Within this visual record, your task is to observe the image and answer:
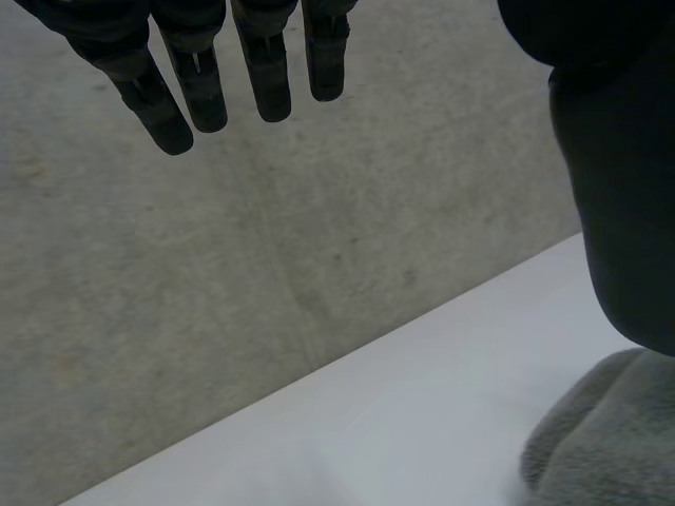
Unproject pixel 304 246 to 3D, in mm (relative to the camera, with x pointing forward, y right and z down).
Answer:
(654, -54, -16)

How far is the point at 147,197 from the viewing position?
22.51 inches

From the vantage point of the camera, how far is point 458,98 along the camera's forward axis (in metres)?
0.768

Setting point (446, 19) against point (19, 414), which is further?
point (446, 19)

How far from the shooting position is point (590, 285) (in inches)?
24.89

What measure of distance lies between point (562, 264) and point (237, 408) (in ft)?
1.993

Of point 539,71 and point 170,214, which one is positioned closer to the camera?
point 170,214

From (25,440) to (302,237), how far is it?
447 mm

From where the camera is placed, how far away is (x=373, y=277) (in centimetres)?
69.8

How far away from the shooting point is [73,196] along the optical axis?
21.19 inches

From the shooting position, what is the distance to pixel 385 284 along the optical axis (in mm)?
706

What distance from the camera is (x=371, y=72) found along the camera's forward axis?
704 millimetres

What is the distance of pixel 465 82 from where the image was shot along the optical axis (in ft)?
2.544

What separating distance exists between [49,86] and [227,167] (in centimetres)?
24.1

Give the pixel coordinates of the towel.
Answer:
[602, 443]

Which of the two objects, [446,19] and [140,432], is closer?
[140,432]

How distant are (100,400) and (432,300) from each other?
53.4cm

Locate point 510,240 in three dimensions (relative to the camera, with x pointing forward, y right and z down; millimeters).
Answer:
(809, 338, -31)
